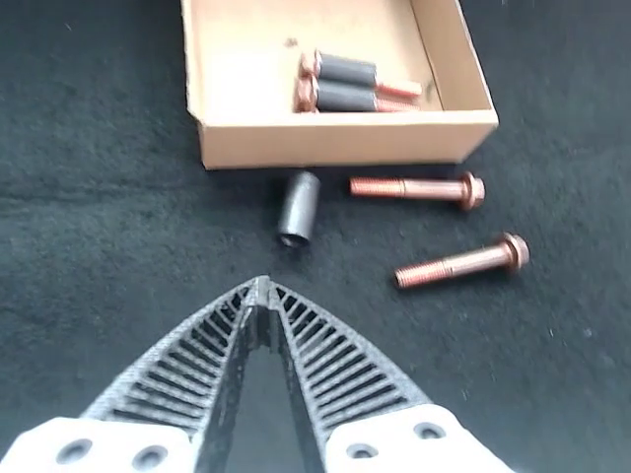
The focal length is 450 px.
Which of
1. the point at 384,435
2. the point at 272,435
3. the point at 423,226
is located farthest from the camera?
the point at 423,226

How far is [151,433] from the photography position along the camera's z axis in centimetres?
7.3

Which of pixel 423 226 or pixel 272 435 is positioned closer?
pixel 272 435

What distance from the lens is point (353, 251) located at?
231 millimetres

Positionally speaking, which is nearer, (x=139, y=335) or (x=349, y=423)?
(x=349, y=423)

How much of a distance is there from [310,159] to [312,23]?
10.5 centimetres

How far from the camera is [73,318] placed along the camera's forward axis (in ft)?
0.62

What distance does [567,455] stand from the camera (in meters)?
0.21

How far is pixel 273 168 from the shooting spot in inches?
9.44

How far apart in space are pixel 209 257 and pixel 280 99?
0.10 metres

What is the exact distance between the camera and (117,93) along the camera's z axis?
237 millimetres

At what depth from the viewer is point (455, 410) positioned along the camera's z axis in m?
0.21

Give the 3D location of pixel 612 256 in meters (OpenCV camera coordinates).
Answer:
(0.181, 0.016, 0.265)

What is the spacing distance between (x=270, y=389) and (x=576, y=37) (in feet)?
1.13

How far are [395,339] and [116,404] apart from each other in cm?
15.8

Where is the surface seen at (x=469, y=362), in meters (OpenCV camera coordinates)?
(0.080, 0.065, 0.221)

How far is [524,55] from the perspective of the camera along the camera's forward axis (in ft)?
1.05

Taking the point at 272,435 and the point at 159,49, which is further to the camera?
the point at 159,49

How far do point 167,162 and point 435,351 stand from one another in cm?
16.3

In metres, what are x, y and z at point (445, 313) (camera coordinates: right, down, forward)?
(0.071, 0.043, 0.228)

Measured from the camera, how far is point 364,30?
0.29 m

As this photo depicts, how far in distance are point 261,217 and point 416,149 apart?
3.66 inches

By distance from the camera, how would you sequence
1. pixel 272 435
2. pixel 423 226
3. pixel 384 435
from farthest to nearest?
pixel 423 226
pixel 272 435
pixel 384 435
